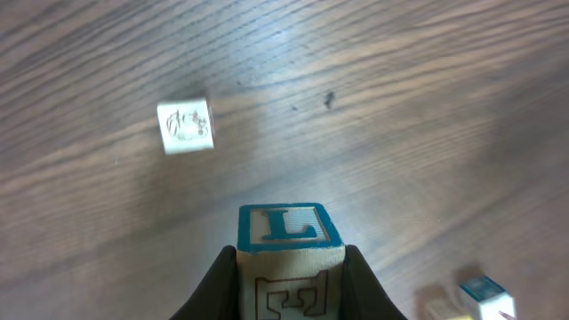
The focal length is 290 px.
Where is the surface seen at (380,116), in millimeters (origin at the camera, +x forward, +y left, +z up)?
(231, -76, 35)

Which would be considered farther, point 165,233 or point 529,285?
point 529,285

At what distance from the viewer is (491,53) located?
0.23 meters

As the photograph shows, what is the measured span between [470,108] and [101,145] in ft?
0.95

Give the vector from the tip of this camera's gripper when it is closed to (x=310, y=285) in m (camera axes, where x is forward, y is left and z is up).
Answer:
(-0.012, -0.008, -0.002)

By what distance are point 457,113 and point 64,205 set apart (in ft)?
1.03

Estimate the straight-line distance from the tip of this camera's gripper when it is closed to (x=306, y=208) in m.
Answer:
0.02

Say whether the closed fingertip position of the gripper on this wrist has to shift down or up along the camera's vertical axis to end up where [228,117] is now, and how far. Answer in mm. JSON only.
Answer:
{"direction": "up", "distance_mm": 65}

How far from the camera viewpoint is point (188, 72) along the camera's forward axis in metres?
0.20

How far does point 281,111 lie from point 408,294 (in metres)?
0.21

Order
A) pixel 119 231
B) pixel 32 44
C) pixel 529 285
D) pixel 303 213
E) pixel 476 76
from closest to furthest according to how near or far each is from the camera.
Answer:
pixel 303 213 → pixel 32 44 → pixel 119 231 → pixel 476 76 → pixel 529 285

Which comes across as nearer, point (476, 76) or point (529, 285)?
point (476, 76)

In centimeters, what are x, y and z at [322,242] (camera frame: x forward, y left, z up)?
(8.4, -1.1, -2.4)

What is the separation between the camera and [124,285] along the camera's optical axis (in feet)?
0.74

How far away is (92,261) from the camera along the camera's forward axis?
0.714 feet

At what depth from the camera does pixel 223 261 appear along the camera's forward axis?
81 mm

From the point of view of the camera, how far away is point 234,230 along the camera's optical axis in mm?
231

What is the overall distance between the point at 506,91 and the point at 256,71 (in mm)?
212

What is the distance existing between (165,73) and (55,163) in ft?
0.33

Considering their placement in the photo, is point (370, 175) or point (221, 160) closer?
point (221, 160)

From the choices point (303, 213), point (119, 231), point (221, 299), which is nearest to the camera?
point (221, 299)

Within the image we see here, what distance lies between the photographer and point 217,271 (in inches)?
2.97

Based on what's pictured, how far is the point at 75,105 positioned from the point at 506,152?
34.7 cm

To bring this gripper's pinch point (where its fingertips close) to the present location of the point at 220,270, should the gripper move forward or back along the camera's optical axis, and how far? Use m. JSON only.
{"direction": "back", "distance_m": 0.020}

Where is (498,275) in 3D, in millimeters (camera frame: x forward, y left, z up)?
(285, -212, -114)

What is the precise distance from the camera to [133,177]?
21.0 cm

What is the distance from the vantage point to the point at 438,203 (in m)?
0.26
